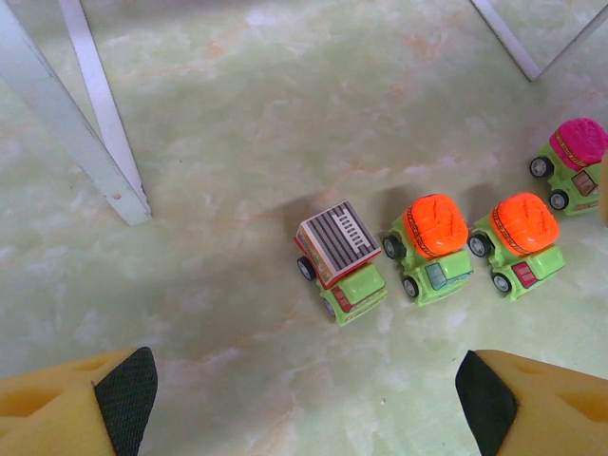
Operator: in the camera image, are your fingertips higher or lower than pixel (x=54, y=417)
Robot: higher
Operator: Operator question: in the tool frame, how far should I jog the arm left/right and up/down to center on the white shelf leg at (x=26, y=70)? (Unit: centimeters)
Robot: left by 7.5 centimeters and up by 6.1 centimeters
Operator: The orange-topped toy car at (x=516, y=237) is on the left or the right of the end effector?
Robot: right
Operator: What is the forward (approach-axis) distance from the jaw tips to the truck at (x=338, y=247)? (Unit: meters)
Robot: 0.070 meters
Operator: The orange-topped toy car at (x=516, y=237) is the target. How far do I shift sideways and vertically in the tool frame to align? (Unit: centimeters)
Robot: right by 10.2 centimeters and down by 2.1 centimeters
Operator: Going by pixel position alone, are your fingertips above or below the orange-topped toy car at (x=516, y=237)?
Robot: below
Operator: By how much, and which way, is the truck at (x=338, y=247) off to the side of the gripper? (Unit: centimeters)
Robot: right by 1.3 centimeters
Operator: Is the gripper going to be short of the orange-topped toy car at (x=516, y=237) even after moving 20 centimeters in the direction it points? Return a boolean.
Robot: false
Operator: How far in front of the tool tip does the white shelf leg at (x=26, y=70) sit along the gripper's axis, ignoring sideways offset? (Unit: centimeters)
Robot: 3.4 centimeters
